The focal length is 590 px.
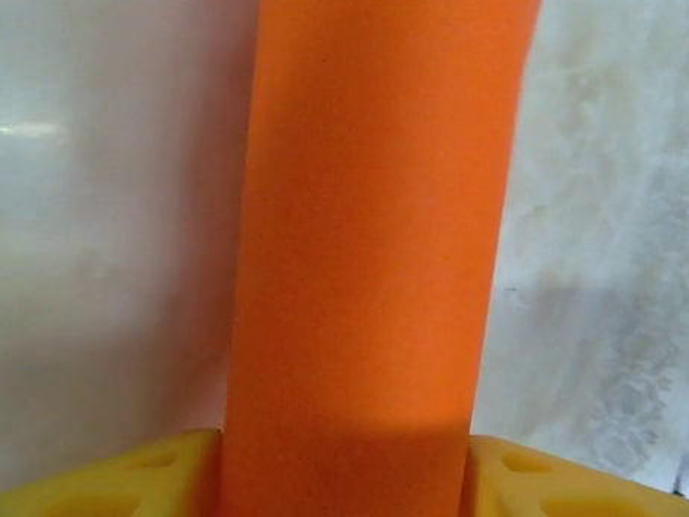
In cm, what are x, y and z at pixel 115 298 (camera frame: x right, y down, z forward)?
(-3.2, 0.6, 8.2)

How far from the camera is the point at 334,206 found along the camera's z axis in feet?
0.222

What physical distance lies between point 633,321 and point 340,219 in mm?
268

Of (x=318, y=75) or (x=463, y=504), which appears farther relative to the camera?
(x=463, y=504)

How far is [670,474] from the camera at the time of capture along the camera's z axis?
20.12 inches

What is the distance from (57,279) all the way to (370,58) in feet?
0.159

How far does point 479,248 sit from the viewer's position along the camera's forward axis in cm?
7.4

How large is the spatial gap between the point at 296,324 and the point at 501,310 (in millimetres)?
120

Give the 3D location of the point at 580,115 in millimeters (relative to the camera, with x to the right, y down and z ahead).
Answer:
(75, -45, 185)

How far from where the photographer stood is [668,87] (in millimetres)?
246

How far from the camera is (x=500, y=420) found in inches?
7.76

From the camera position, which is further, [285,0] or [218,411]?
[218,411]

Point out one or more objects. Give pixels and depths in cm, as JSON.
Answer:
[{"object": "orange paper", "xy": [376, 258], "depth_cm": 6.8}]

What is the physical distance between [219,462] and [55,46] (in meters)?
0.063

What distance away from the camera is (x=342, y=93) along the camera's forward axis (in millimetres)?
66

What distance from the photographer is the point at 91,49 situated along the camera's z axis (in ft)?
0.235

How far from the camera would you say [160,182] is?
8.3cm
